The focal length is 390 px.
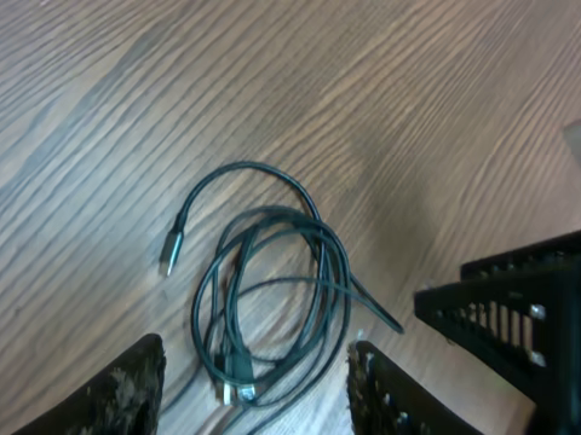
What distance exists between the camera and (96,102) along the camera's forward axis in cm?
25.4

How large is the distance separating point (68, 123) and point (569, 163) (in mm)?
514

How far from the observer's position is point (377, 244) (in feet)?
1.117

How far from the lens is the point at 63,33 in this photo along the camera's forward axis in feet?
0.817

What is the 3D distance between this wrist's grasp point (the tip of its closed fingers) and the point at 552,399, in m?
0.147

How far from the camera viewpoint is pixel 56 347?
0.228 meters

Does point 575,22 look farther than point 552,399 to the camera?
Yes

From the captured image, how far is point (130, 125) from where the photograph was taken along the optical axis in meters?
0.262

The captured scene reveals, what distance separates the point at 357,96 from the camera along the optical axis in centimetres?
34.9

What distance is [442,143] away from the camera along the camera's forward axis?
0.386m

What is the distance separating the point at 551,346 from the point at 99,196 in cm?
25.5

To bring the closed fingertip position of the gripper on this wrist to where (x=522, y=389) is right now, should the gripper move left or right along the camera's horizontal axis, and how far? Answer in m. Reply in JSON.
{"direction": "right", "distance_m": 0.112}

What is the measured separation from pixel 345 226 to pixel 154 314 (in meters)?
0.164

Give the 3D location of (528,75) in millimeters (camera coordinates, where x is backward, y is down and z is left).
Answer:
(-456, -159, -264)

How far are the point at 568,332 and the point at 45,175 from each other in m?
0.284

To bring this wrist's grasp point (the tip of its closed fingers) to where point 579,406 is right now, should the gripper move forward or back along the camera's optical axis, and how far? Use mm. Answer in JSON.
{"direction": "forward", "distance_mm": 72}

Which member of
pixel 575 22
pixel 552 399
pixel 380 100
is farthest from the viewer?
pixel 575 22

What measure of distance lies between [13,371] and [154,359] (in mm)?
198

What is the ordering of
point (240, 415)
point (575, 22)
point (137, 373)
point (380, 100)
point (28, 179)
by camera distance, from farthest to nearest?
point (575, 22), point (380, 100), point (240, 415), point (28, 179), point (137, 373)

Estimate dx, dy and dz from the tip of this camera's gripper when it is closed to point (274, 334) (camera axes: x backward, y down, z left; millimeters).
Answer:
(-196, 53, 5)

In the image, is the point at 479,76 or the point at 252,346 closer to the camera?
the point at 252,346

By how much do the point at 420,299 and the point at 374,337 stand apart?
0.119 metres

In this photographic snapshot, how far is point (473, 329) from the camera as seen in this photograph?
20.6 centimetres

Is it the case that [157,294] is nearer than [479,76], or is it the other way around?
[157,294]

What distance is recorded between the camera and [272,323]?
29.2 centimetres

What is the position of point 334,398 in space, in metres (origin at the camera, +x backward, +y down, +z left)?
(-0.307, 0.141, -0.034)

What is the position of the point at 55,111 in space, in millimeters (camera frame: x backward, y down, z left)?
(-242, -68, 152)
